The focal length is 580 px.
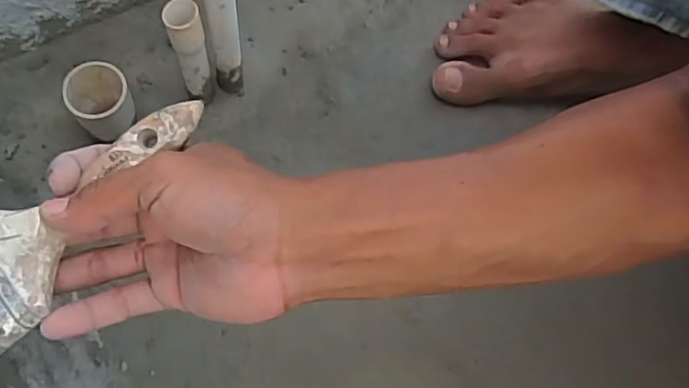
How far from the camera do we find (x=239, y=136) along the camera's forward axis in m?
0.481

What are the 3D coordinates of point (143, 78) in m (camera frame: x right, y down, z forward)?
(-0.173, -0.099, 0.483)

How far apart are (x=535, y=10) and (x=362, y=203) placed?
334mm

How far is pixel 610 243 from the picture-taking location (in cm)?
31.3

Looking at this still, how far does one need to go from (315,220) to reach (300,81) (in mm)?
266

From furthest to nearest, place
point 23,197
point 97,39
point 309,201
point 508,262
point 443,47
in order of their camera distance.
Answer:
point 443,47, point 97,39, point 23,197, point 508,262, point 309,201

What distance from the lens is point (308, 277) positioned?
0.277 m

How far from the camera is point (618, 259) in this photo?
0.321 meters

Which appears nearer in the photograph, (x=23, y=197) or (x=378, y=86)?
(x=23, y=197)

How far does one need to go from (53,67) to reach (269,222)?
1.035 feet

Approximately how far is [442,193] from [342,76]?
249mm

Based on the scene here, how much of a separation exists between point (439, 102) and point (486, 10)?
0.307 feet

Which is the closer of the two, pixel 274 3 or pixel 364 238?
pixel 364 238

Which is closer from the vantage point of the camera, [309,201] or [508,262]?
[309,201]

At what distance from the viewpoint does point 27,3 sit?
0.426 meters

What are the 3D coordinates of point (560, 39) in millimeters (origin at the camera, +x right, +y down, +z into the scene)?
(173, -125, 510)

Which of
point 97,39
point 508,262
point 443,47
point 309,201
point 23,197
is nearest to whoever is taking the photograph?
point 309,201

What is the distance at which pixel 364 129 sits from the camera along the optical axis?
499mm

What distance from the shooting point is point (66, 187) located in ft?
0.898

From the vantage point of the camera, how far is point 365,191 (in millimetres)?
287

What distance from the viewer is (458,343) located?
17.97 inches

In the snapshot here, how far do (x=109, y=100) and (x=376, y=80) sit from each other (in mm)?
228

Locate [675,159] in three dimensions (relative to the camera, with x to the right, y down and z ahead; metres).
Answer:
(0.163, -0.017, 0.316)
